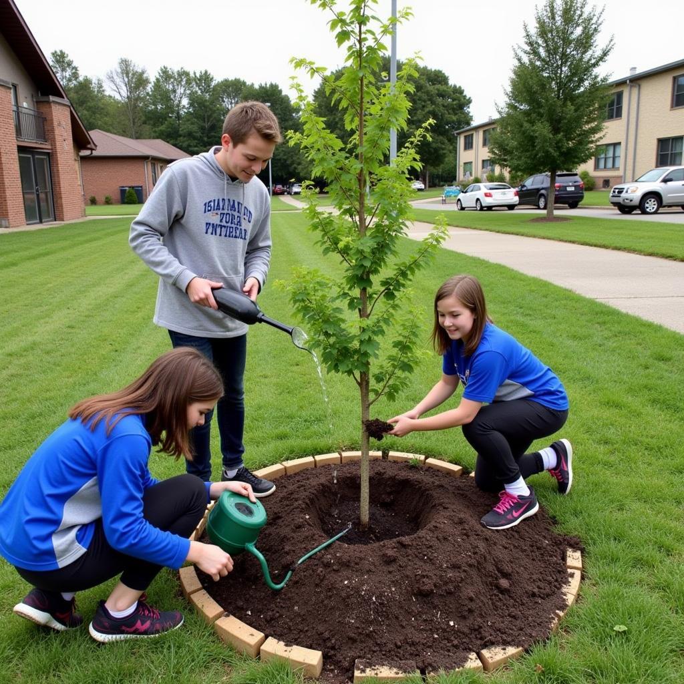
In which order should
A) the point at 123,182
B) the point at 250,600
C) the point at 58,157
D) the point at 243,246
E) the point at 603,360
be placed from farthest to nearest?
the point at 123,182 > the point at 58,157 > the point at 603,360 > the point at 243,246 > the point at 250,600

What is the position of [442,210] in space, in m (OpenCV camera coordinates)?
(5.07, -6.65, 30.48)

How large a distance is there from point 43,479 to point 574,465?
9.91 feet

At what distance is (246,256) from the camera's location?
11.1ft

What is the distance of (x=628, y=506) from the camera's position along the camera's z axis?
10.8 feet

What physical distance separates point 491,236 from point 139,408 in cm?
1601

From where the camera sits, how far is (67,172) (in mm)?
24656

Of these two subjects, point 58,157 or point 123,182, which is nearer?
point 58,157

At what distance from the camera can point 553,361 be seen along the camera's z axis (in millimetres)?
5688

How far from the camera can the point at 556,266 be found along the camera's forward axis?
35.6ft

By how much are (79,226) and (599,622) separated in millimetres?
23250

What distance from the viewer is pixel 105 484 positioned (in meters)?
2.16

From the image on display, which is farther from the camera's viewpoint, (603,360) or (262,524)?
(603,360)

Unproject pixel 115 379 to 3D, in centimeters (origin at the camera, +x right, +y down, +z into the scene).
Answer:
(-205, 34, 550)

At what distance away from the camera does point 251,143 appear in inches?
110

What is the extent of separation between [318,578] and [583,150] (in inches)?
804

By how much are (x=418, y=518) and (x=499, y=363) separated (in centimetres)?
99

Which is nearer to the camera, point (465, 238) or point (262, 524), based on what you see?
point (262, 524)

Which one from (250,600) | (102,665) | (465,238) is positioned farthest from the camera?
(465,238)

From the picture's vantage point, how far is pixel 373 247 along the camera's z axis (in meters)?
2.79

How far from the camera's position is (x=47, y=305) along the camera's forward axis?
8688 mm

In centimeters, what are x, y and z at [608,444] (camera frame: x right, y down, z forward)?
(179, 69, 408)

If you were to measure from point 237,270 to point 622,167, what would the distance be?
3880 cm
